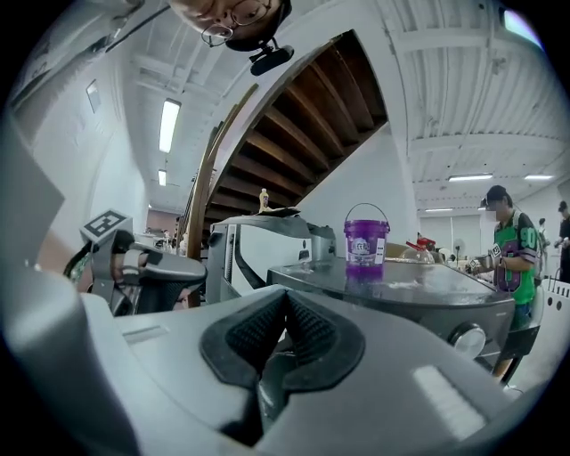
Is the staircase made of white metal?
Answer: No, the staircase looks like brown wood.
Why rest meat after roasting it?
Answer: Resting lets the juices settle back through the meat, so less runs out when it's cut.
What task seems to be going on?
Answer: It isn't clear, but the gripper is empty and facing a dark surface with a bucket on it, perhaps before handling something there.
Can you measure the purple tub near (366,239) to point (220,107)? Give it in feet. Digits only.
Answer: 6.4
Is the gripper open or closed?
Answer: The gripper looks nearly closed, with its black fingertips meeting or almost meeting at the far end.
